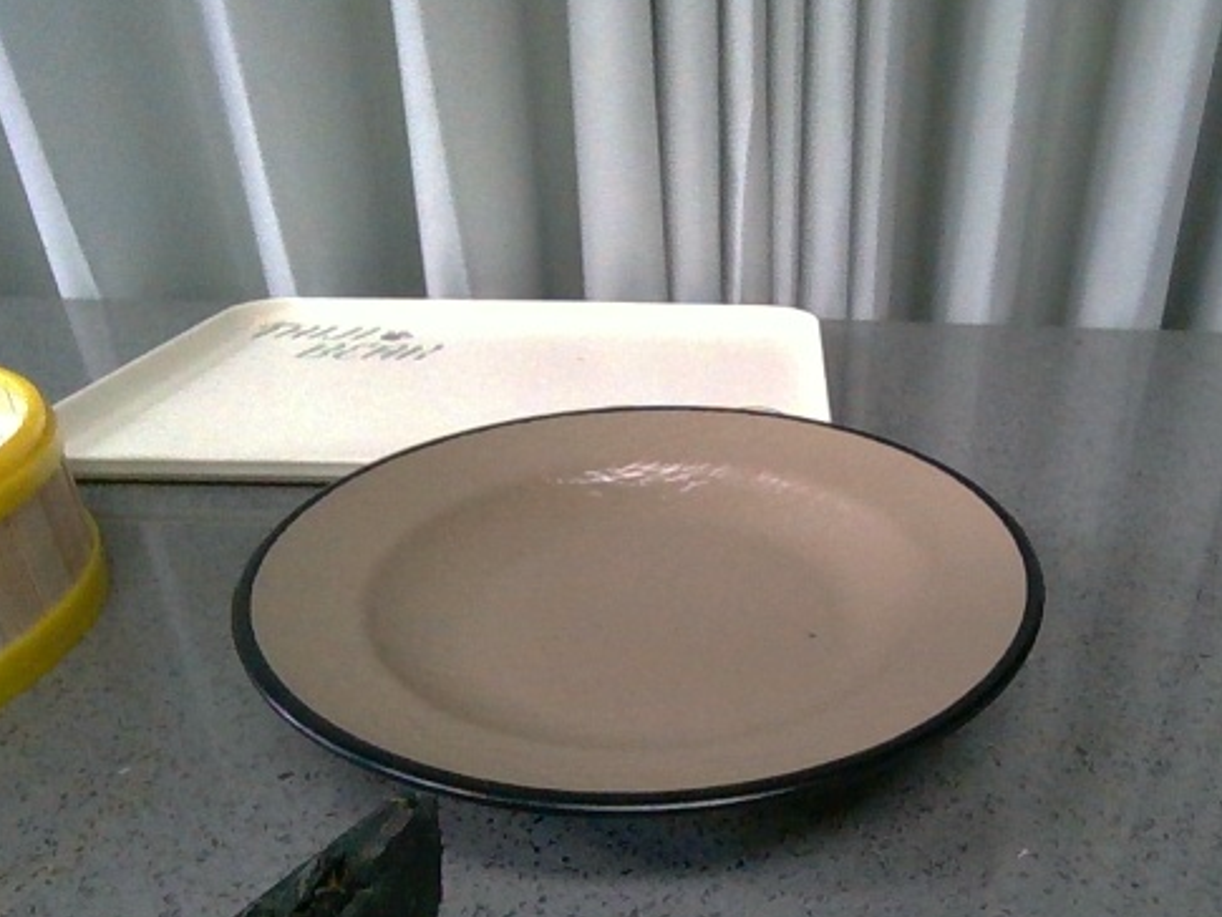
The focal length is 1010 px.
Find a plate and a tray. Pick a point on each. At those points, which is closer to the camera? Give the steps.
Plate: pixel (651, 605), depth ~ 32.4 cm
Tray: pixel (285, 386), depth ~ 55.9 cm
Comparison: 32.4 < 55.9
Closer to the camera: plate
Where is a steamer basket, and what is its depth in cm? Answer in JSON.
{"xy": [23, 580], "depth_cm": 30.9}
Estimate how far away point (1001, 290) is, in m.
0.685
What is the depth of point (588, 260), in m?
0.698
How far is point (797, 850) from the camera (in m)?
0.253
